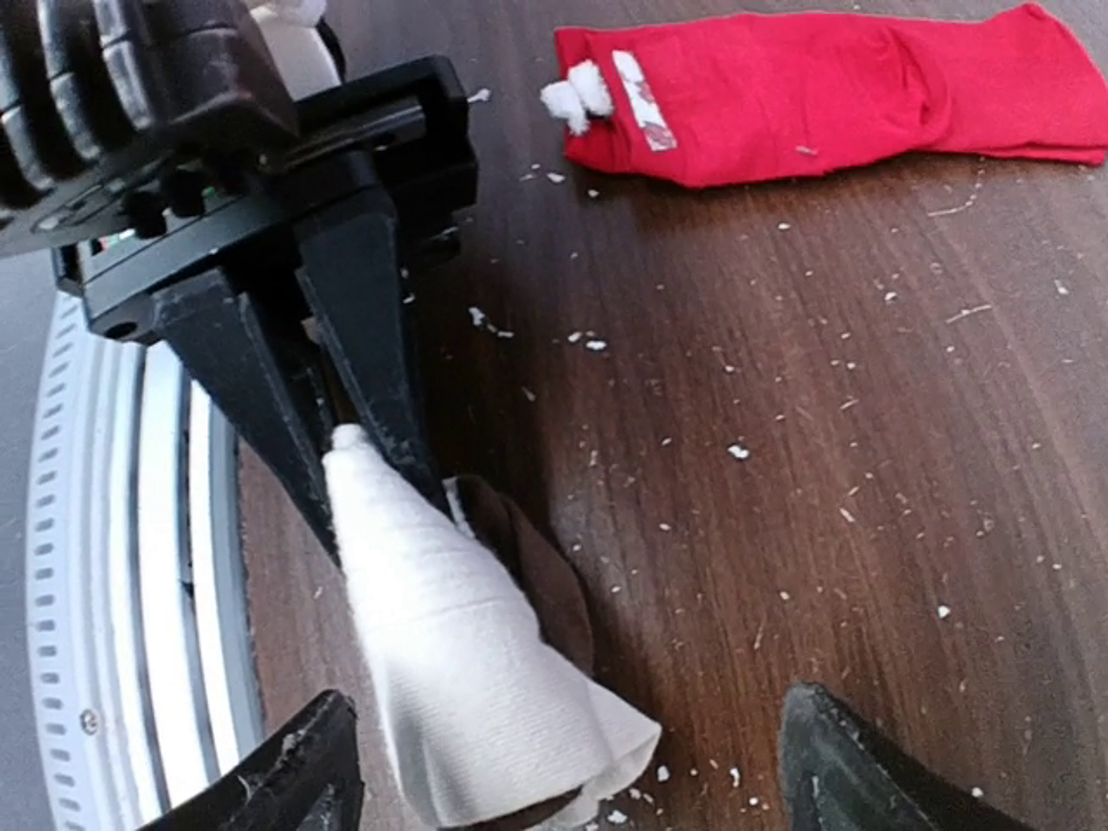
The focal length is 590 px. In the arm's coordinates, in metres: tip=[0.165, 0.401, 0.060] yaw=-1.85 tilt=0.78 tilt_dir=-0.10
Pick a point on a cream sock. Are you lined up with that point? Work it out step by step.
Cream sock: pixel (452, 679)
Where the gripper would land if lowered vertically: (580, 718)
Offset right in the image: about -0.021 m
Offset up in the image: about 0.008 m
Image right, in the arm's axes = (cos(yaw), sin(yaw)) = (cos(-1.85), sin(-1.85)) = (-0.276, -0.961)
Image up, in the arm's axes = (-sin(yaw), cos(yaw)) = (0.961, -0.276)
Move = offset right * image right + offset up * image up = -0.021 * (-0.276, -0.961) + 0.008 * (0.961, -0.276) = (0.013, 0.018) m
New position = tip + move = (0.165, 0.401) + (0.013, 0.018) = (0.178, 0.419) m
Length of the move = sqrt(0.013^2 + 0.018^2) = 0.022 m
Lined up (within 0.02 m)? 0.022 >= 0.02, so no
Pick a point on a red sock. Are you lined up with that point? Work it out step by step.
Red sock: pixel (814, 89)
Where the gripper would land if lowered vertically: (580, 718)
Offset right in the image: about 0.083 m
Offset up in the image: about 0.181 m
Image right, in the arm's axes = (cos(yaw), sin(yaw)) = (cos(-1.85), sin(-1.85)) = (-0.276, -0.961)
Image up, in the arm's axes = (-sin(yaw), cos(yaw)) = (0.961, -0.276)
Move = offset right * image right + offset up * image up = 0.083 * (-0.276, -0.961) + 0.181 * (0.961, -0.276) = (0.151, -0.130) m
New position = tip + move = (0.165, 0.401) + (0.151, -0.130) = (0.316, 0.271) m
Length of the move = sqrt(0.151^2 + (-0.130)^2) = 0.199 m
Lined up (within 0.02 m)? 0.199 >= 0.02, so no
